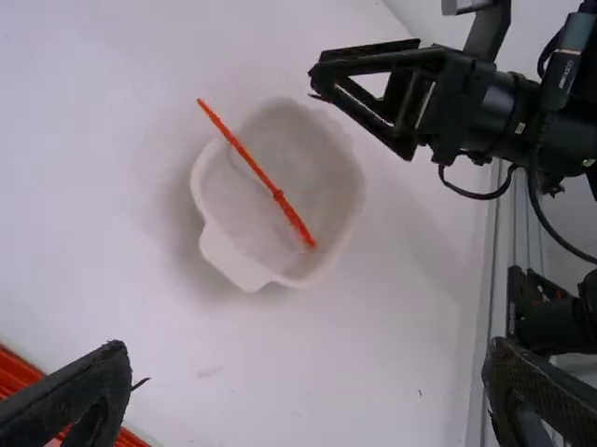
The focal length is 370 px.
Need the closer of the spot at pixel [277, 171] and the spot at pixel [57, 211] to the camera.
(a) the spot at pixel [57, 211] (b) the spot at pixel [277, 171]
a
nearer the camera? the white bowl at [213, 250] or the spot at pixel [406, 31]
(a) the white bowl at [213, 250] (b) the spot at pixel [406, 31]
a
Would you say the spot at pixel [557, 74] sits under 30 centimetres away from the camera?
(a) No (b) Yes
b
please estimate depth for the spot at pixel [114, 219]
(a) 26.5 centimetres (b) 12.9 centimetres (c) 54.5 centimetres
a
